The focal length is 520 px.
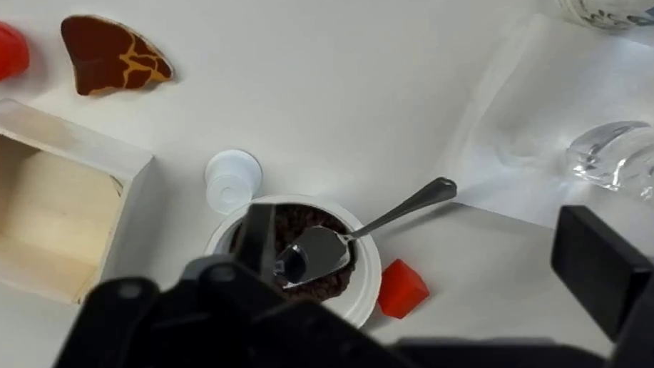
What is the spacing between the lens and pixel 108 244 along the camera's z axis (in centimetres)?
42.7

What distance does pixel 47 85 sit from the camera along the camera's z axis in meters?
0.442

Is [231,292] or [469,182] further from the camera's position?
[469,182]

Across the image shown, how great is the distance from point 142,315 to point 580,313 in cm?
54.3

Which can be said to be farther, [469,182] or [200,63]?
[469,182]

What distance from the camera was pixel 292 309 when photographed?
96 millimetres

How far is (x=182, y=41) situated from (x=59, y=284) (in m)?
0.238

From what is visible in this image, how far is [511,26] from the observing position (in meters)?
0.441

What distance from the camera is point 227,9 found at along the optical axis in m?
0.425

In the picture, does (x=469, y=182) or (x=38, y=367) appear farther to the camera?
(x=38, y=367)

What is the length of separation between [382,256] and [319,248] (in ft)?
0.250

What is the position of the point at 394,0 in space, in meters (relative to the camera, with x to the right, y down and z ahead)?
(0.055, -0.152, 0.429)

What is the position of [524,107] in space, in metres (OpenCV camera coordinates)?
(0.170, -0.067, 0.455)

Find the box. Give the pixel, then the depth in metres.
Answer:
(46,205), 0.478 metres

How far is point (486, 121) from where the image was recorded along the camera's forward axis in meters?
0.462

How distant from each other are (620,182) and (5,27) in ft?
1.678

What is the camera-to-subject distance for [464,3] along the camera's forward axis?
1.418 ft

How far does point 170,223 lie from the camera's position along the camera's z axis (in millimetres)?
491
